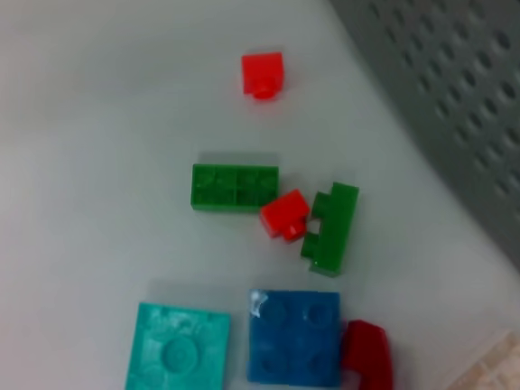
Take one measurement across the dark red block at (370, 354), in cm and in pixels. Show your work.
Physical size: about 1.6 cm
Edges: (342, 354), (390, 354)
Apparent size = 390 - 342 = 48 px
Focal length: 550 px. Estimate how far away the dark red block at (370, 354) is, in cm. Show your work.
Distance = focal length * physical size / apparent size = 550 * 1.6 / 48 = 18.3 cm
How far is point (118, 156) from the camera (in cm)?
21.6
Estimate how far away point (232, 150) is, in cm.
21.6
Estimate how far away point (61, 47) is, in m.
0.231
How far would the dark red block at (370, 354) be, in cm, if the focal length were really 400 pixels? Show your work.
Distance = focal length * physical size / apparent size = 400 * 1.6 / 48 = 13.3 cm
